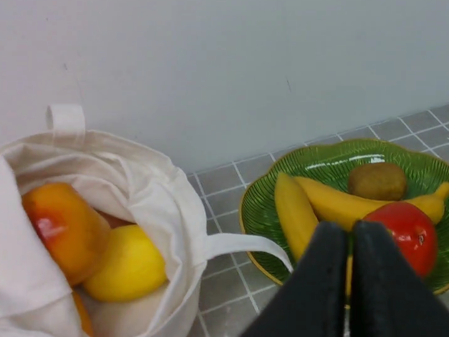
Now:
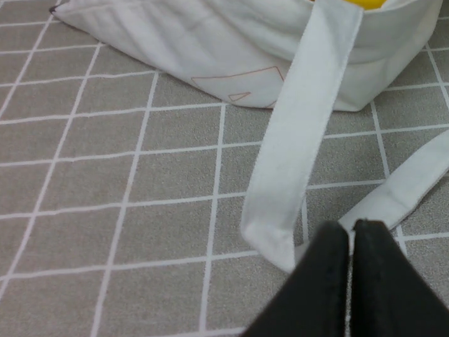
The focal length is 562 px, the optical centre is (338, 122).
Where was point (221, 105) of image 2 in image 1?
out of view
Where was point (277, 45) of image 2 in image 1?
out of view
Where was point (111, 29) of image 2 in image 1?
out of view
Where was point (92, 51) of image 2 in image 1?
out of view
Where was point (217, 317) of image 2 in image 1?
out of view
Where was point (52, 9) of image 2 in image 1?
out of view
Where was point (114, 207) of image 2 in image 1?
out of view
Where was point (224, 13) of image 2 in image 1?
out of view
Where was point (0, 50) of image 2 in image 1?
out of view
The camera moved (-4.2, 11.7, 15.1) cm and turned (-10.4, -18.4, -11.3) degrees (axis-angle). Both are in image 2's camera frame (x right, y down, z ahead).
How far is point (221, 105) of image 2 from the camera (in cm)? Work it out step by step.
Same point in image 1: out of view, so can't triangulate
Depth by eye ~ 35.8 cm
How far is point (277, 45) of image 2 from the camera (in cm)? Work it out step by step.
Same point in image 1: out of view, so can't triangulate
Depth by eye ~ 32.0 cm
